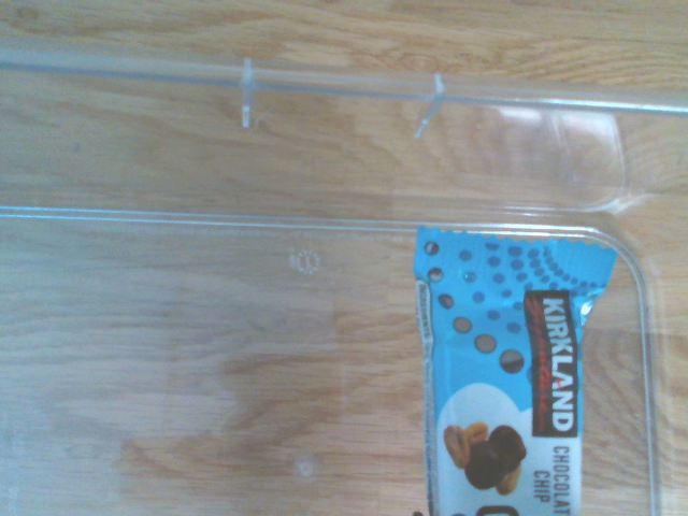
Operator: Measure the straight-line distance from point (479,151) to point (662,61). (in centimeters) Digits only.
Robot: 7.1
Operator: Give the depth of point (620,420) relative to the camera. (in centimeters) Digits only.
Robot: 19.9
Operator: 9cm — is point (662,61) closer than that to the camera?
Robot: no
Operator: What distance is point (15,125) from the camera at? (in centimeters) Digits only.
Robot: 18.3
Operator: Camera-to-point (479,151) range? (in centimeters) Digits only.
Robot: 20.3
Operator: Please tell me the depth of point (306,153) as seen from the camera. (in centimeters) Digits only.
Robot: 19.5
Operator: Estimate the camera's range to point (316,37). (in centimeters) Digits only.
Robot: 19.8
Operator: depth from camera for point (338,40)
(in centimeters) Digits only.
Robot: 19.9
